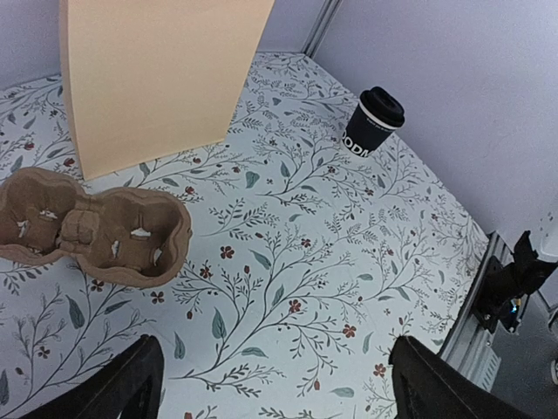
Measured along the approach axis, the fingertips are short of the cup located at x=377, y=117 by 0.41 metres.
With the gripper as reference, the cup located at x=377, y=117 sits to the right.
